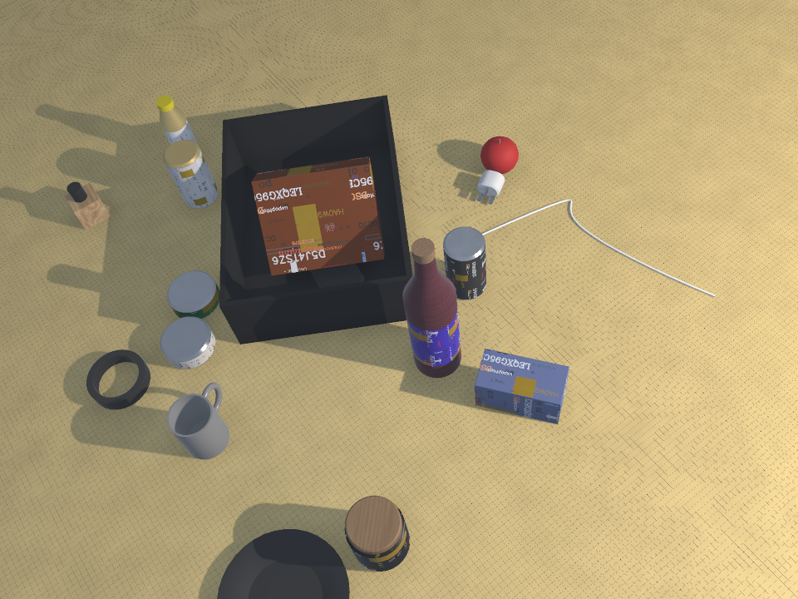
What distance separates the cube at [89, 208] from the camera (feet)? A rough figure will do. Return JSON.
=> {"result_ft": 5}
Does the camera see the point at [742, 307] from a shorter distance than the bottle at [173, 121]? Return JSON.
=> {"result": true}
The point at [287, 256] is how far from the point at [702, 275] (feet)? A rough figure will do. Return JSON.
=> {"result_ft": 2}
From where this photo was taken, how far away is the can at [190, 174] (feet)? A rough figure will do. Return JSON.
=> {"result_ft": 5}
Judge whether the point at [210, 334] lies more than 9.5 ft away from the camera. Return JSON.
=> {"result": false}
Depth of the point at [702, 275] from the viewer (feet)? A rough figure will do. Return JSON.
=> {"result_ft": 4}
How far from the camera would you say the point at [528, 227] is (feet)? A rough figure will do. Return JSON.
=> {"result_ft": 5}
